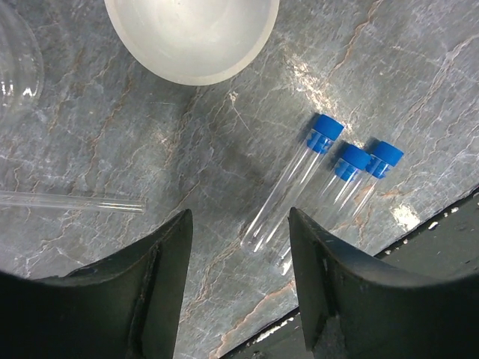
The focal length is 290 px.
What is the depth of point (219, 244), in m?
0.17
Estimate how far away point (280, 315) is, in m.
0.18
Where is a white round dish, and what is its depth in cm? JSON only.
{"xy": [197, 43], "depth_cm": 11.9}
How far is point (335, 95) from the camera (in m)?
0.14
